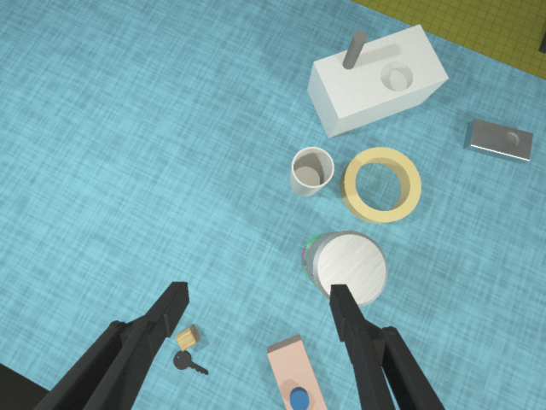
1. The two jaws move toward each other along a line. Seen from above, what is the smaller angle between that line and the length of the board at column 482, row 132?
15 degrees
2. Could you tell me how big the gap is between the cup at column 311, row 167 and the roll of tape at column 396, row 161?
1 inch
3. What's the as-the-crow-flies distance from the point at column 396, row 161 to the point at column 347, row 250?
7 inches
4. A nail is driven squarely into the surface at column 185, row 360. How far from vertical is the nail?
1 degree
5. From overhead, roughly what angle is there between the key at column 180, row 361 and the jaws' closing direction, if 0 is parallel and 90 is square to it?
10 degrees
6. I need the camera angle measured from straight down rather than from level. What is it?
8 degrees
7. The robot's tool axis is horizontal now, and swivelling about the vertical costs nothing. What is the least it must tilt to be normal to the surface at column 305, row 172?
89 degrees
